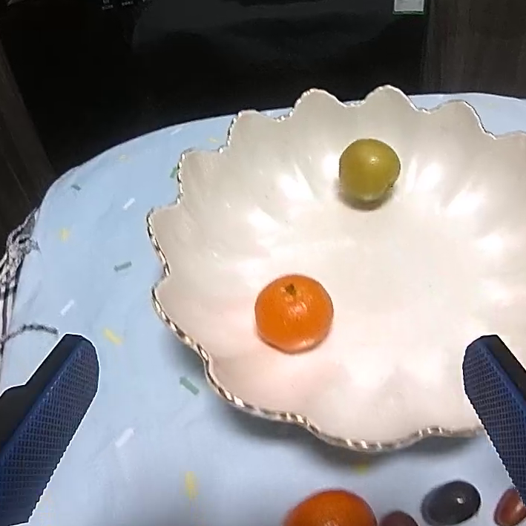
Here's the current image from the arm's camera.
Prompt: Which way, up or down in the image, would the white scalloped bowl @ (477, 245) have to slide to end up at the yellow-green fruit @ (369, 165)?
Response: Up

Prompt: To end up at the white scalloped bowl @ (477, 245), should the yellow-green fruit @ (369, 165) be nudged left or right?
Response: Right

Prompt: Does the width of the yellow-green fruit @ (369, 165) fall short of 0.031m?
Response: No

